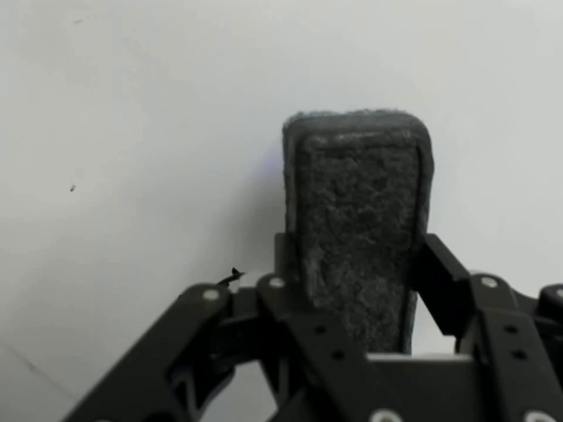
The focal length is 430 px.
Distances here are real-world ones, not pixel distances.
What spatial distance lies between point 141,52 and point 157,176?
72mm

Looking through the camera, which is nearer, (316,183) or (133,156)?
(316,183)

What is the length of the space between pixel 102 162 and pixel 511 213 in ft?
0.770

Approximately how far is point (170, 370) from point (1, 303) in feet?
1.269

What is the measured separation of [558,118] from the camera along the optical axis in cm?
19.4

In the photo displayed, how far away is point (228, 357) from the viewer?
0.117 meters

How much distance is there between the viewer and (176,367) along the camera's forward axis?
0.296ft

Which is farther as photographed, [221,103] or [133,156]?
[133,156]

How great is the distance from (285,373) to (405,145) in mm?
81

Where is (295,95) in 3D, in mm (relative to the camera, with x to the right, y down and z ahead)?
(7, -57, 214)

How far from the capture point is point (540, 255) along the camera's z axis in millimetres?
226

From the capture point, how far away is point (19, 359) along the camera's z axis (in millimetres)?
446

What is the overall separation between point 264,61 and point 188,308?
5.51 inches

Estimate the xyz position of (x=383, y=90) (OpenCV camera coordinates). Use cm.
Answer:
(4.8, -5.7, 20.3)

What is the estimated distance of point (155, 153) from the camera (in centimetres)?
25.1

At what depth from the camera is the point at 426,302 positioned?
0.502 ft

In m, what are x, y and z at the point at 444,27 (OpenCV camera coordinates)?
(0.070, -0.079, 0.186)

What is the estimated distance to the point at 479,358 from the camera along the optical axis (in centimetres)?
9.5

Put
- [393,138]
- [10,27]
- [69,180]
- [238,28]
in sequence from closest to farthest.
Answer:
[393,138], [238,28], [10,27], [69,180]

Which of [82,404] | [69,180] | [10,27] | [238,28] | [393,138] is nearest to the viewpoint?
[82,404]

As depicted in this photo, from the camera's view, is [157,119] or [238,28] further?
[157,119]

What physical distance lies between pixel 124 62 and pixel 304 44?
0.099m

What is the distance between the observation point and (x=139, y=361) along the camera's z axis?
3.59 inches
